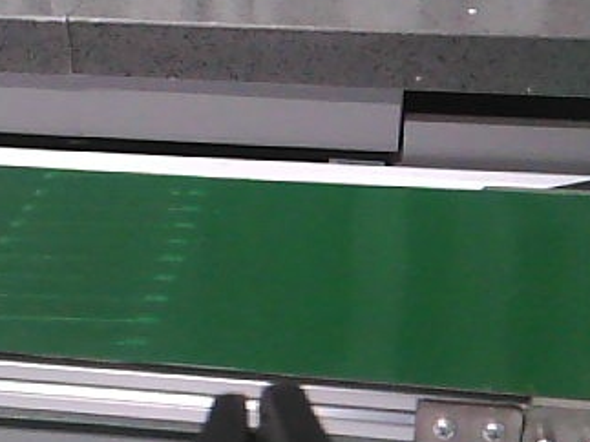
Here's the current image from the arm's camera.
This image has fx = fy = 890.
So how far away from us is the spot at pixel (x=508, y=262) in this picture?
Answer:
36.5 cm
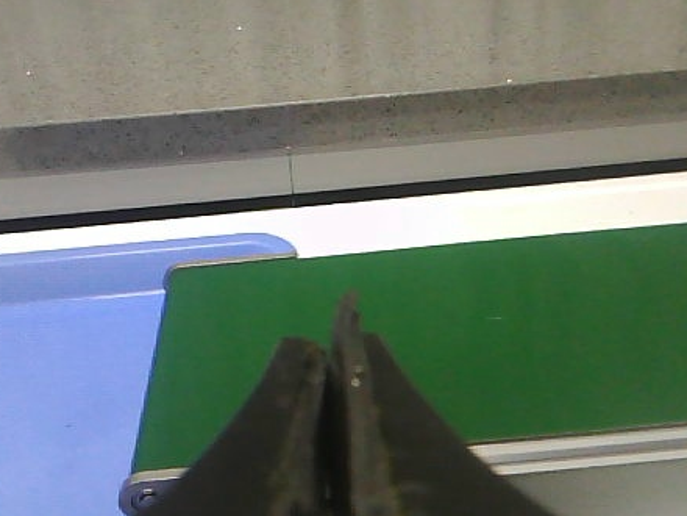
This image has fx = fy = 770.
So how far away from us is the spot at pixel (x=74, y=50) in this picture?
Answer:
69.9 cm
